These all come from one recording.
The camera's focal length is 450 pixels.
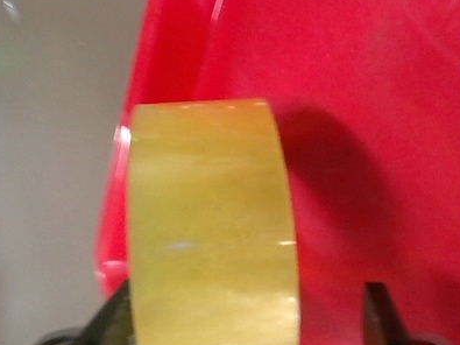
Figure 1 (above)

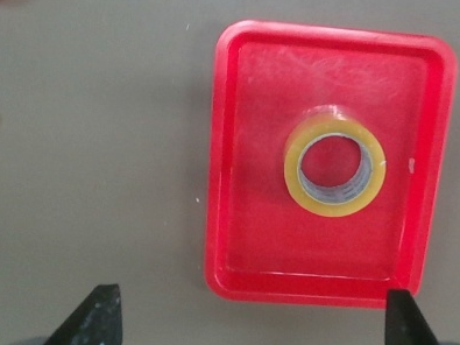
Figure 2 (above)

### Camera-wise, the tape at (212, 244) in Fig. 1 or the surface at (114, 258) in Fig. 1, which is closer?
the tape at (212, 244) in Fig. 1

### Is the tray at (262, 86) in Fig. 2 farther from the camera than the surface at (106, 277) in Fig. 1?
yes

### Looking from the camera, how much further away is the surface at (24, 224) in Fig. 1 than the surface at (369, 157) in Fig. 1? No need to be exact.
around 15 in

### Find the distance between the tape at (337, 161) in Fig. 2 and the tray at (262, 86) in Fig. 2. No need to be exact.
around 5 in

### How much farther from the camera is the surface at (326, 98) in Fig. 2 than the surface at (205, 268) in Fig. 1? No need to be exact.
15 in

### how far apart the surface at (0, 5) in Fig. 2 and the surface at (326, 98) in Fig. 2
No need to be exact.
around 15 in

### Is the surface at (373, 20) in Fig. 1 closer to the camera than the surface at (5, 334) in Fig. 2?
yes

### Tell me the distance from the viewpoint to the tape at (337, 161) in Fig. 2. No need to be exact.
around 21 in

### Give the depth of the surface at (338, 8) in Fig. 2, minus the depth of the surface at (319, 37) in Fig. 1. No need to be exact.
11 in

